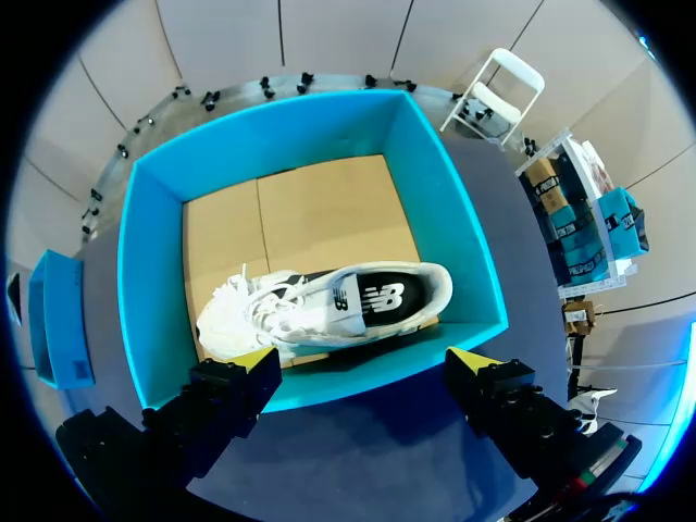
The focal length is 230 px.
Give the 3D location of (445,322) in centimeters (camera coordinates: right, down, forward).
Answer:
(11.0, 7.4, 28.9)

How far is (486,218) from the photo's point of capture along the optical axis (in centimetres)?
36.7

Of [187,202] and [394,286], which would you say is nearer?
[394,286]

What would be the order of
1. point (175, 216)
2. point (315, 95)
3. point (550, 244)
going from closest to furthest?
point (315, 95) → point (175, 216) → point (550, 244)

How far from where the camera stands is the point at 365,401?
277 millimetres

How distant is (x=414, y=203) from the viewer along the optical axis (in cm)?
30.0

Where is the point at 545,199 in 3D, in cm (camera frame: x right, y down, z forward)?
(98.1, -36.7, 90.7)

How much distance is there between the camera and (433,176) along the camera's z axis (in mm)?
239

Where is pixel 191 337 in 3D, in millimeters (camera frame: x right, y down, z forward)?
(-249, 102, 253)

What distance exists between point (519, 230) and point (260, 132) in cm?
47.2

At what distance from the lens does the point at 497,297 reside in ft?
0.61

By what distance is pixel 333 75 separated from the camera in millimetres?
1430

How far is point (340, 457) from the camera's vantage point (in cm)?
25.1

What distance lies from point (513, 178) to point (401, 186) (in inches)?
11.90

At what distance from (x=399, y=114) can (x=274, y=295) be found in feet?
0.89

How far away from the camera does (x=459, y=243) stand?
0.23 m

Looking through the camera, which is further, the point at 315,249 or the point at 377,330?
the point at 315,249

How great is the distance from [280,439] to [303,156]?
16.59 inches

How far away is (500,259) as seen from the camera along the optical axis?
35.3 centimetres

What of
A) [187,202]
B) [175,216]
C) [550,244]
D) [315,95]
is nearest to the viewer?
[315,95]

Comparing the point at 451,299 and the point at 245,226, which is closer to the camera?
the point at 451,299

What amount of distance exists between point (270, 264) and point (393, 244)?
0.17m

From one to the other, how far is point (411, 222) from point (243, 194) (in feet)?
0.86
